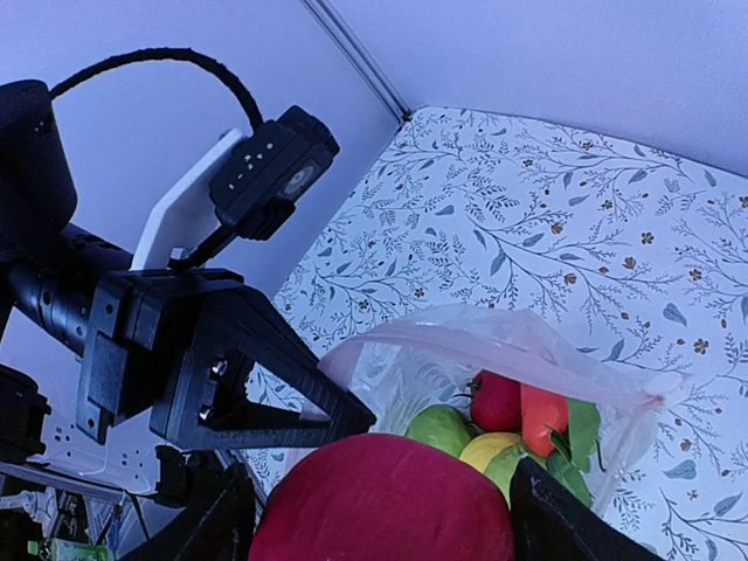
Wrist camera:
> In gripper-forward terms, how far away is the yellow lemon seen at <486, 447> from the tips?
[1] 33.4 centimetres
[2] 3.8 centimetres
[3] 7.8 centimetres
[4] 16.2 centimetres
4
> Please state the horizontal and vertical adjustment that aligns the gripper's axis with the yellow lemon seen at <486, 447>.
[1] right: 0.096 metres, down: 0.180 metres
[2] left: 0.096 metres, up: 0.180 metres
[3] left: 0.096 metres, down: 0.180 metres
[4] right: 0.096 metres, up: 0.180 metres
1
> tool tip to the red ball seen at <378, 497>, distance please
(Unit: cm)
1.3 centimetres
